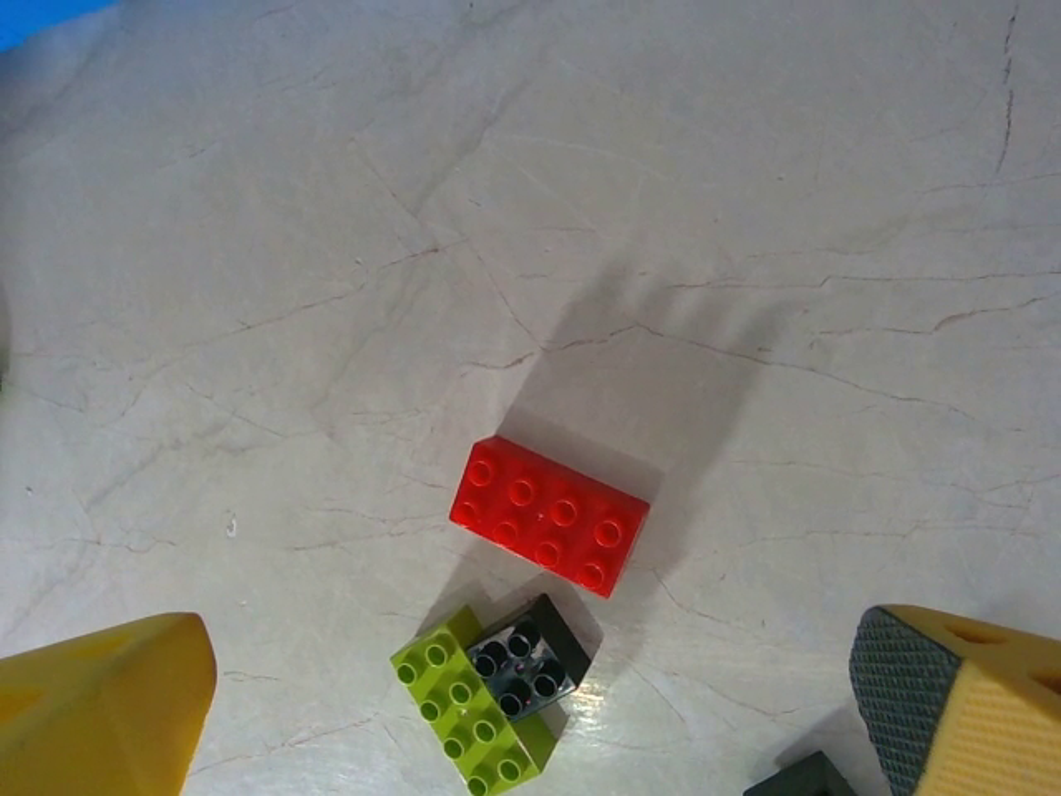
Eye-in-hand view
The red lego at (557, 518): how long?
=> 63 mm.
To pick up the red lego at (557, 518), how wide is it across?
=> 33 mm.
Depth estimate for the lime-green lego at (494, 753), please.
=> 238 mm.
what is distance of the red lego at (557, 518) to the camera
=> 218 mm.
